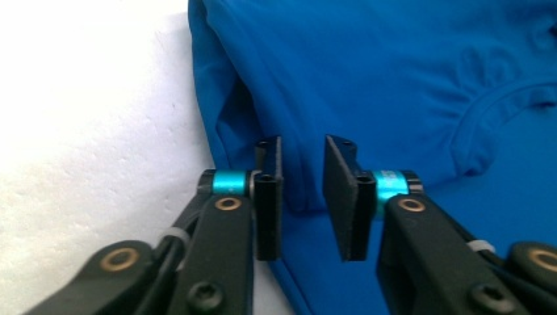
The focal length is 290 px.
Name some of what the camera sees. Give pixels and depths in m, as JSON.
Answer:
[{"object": "folded blue cloth", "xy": [396, 67], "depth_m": 0.161}]

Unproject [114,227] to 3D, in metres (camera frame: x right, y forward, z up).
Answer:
(-0.056, 0.097, -0.024)

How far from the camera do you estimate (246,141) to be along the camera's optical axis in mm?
102

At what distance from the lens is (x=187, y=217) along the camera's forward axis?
0.070 m

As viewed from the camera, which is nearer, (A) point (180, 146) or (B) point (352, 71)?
(A) point (180, 146)

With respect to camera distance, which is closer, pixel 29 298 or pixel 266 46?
pixel 29 298

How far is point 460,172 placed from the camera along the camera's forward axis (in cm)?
15.0

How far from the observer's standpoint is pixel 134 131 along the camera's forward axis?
0.360 feet

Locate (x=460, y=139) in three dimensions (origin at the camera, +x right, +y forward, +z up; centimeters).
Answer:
(10.3, 16.0, 1.0)

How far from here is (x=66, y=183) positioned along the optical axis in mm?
97

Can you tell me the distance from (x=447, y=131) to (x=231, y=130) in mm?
125

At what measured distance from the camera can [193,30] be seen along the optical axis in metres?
0.118

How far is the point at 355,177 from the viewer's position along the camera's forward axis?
7.7 cm

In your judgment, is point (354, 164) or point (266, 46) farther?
point (266, 46)

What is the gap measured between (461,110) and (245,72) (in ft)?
0.469

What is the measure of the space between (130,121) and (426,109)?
14.9 cm

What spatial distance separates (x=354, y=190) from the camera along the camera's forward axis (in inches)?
2.97

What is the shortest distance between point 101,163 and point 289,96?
2.89 inches
